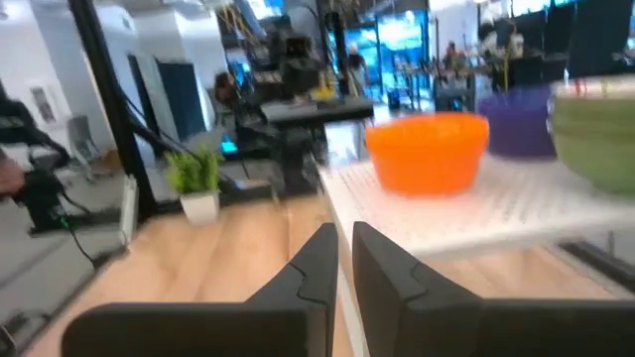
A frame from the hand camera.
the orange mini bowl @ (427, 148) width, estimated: 10cm.
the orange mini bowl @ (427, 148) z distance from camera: 28cm.
